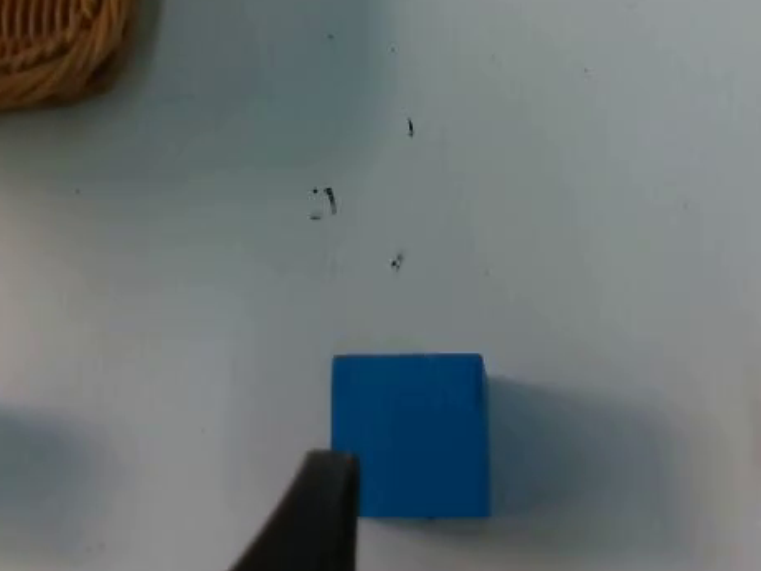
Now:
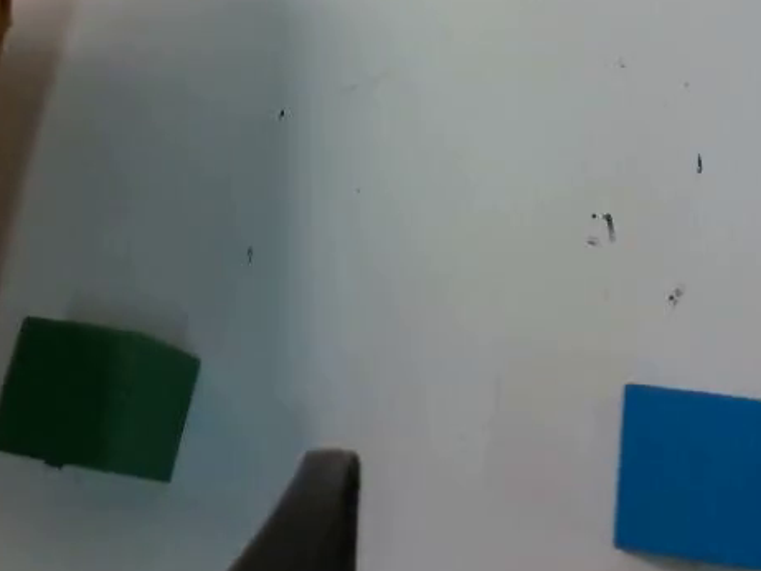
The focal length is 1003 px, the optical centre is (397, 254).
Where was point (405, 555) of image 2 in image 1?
[153, 557]
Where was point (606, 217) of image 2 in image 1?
[327, 190]
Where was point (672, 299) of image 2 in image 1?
[395, 264]
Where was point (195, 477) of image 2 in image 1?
out of view
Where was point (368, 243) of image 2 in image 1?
[93, 245]
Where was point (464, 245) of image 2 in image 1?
[190, 236]
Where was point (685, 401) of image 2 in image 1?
[387, 366]
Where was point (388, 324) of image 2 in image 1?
[120, 326]
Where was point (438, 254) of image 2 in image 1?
[165, 249]
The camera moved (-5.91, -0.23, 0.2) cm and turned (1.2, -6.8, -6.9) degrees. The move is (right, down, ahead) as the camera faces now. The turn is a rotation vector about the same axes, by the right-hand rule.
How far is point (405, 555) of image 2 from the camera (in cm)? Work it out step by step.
Match in image 1: (153, 557)
Lens distortion: small
With the camera's turn undone = (153, 557) rotated by (-1.2, 6.8, 6.9) degrees = (240, 549)
Disparity in x = 240 - 405 = -165 px
Pixels from centre = 240 - 397 = -157 px
Depth = (focal length * move right - pixels from centre * move ahead) / disparity = (1003 * (-5.91) - (-157) * 0.2) / (-165) = (-5927.73 - (-31.4)) / (-165) = -5896.33 / (-165) = 35.7 cm
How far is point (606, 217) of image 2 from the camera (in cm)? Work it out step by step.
Match in image 1: (327, 190)
Lens distortion: small
With the camera's turn undone = (327, 190) rotated by (-1.2, 6.8, 6.9) degrees = (453, 210)
Disparity in x = 453 - 606 = -153 px
Pixels from centre = 453 - 397 = 56 px
Depth = (focal length * move right - pixels from centre * move ahead) / disparity = (1003 * (-5.91) - 56 * 0.2) / (-153) = (-5927.73 - 11.2) / (-153) = -5938.93 / (-153) = 38.8 cm
